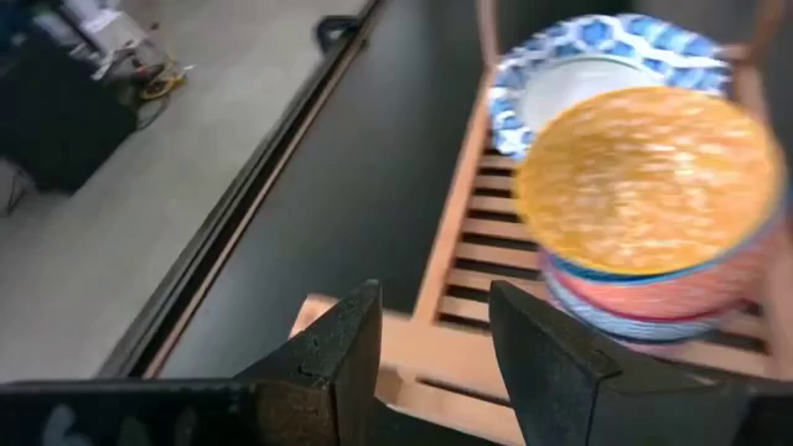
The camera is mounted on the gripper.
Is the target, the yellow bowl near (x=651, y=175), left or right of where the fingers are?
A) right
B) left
A) right
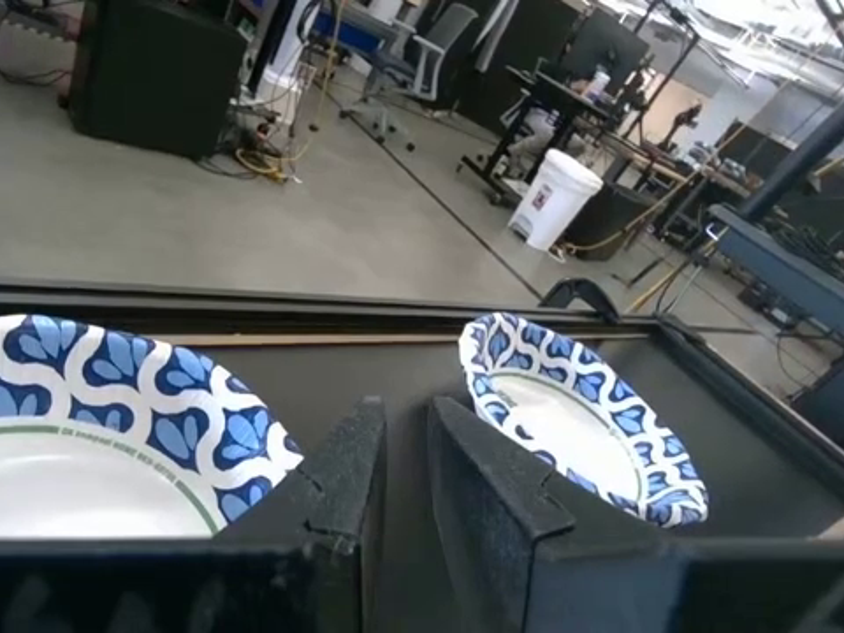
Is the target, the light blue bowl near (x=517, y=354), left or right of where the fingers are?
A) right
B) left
A) right
